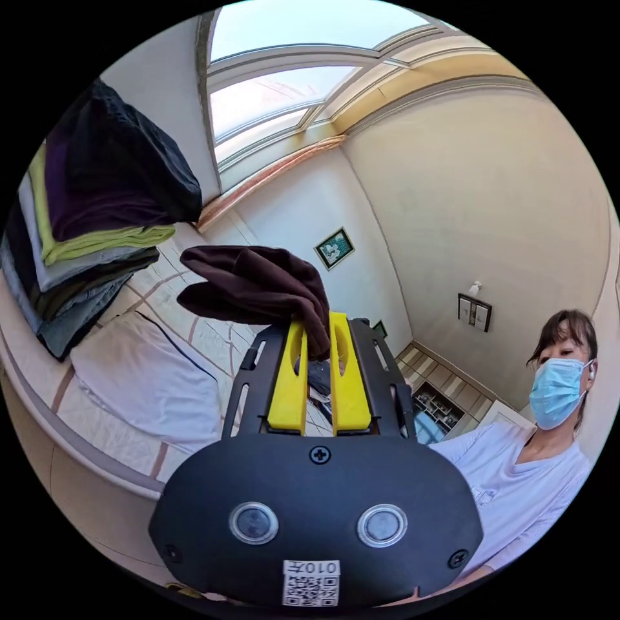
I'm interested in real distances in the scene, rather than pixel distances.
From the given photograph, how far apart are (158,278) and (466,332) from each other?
4196mm

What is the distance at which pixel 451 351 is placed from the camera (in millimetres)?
3455

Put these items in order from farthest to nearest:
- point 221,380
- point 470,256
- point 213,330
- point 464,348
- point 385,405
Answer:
point 464,348
point 470,256
point 213,330
point 221,380
point 385,405

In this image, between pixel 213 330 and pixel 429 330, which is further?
pixel 429 330

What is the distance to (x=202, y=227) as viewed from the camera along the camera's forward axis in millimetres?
1524

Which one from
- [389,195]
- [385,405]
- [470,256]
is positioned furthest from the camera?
[389,195]

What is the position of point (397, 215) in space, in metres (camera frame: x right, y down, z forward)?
(1.413, -1.680, 2.568)

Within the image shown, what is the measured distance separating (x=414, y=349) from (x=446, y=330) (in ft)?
5.06

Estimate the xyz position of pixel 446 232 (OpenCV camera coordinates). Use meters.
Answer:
(1.925, -1.206, 2.022)

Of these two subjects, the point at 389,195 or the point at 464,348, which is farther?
the point at 464,348

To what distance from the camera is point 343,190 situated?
2490 mm

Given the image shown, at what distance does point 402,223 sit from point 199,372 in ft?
10.88

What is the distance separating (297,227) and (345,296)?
1.51m

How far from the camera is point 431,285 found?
116.25 inches

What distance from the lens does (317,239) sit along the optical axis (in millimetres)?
2672

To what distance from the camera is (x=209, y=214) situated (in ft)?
4.90

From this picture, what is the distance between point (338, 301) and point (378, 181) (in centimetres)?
220.9

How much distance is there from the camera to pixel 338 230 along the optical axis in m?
2.75

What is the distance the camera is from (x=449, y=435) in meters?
2.74

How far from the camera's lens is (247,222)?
2.14 m

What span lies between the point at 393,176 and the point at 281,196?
168.9 cm

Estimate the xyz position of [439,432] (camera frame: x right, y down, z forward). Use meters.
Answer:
(2.854, 2.621, 2.973)

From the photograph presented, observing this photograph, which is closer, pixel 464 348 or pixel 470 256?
pixel 470 256
